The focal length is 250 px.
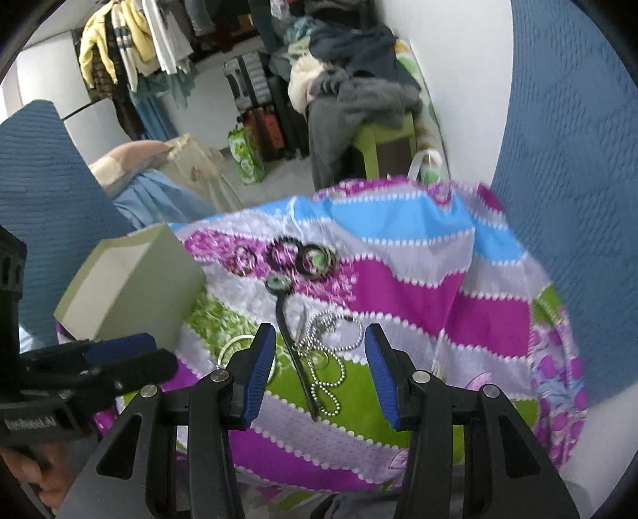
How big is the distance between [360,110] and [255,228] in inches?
16.82

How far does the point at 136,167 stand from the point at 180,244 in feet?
1.38

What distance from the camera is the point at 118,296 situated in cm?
18.6

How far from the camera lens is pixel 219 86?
1.61 metres

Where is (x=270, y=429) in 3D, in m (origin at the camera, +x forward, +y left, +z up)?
(0.181, 0.041, -0.145)

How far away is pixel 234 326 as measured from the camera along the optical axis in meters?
0.26

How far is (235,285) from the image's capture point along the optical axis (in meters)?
0.30

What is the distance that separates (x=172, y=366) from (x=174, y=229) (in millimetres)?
423

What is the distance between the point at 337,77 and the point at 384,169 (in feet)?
1.11

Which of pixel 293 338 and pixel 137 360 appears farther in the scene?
pixel 293 338

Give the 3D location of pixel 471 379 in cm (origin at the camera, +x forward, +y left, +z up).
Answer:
(16.1, -13.0, -9.6)

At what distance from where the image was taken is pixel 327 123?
611 mm

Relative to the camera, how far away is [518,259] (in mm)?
220

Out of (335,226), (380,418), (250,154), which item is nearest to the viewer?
(380,418)

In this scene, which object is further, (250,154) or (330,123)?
(250,154)

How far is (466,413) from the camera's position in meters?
0.06

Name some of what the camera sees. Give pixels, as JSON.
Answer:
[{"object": "bead chain", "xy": [324, 359]}, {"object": "black cord pendant", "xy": [285, 319]}]

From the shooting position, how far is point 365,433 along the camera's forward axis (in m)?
0.16
